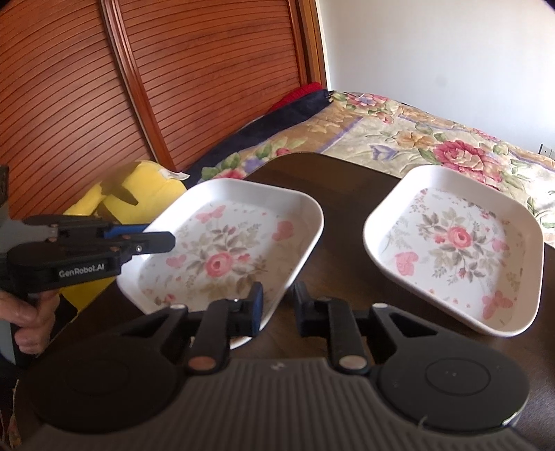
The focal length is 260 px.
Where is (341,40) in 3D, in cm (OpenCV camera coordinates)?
(44.0, -136.1, 144.4)

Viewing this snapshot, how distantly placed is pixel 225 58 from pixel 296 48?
34.6 centimetres

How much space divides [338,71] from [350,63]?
130 mm

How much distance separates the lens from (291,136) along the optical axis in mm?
727

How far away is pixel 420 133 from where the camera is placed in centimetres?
78.8

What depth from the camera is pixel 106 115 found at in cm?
48.8

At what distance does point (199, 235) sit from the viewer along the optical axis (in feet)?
0.600

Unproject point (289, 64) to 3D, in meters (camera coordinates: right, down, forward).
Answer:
(0.032, -0.633, 0.844)

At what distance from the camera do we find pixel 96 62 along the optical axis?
0.398 metres

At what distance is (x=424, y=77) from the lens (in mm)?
1279

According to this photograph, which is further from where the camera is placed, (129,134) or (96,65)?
(129,134)

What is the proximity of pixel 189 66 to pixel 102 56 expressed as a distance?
0.264 m

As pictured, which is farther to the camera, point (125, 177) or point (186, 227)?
point (125, 177)

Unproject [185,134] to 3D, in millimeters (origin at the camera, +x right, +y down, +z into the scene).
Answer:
(-283, -271, 675)

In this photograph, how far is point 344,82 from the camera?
1685 millimetres

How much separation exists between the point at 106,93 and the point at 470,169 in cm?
105.1

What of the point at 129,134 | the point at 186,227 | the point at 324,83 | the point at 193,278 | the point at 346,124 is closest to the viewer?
the point at 193,278

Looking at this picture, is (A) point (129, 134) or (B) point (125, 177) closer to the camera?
(B) point (125, 177)

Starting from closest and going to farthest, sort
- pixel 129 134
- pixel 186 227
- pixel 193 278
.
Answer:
pixel 193 278 → pixel 186 227 → pixel 129 134

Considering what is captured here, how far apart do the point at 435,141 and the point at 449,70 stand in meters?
0.963

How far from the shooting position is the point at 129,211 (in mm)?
418

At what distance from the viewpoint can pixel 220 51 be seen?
2.054 ft

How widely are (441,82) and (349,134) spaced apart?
3.769 feet
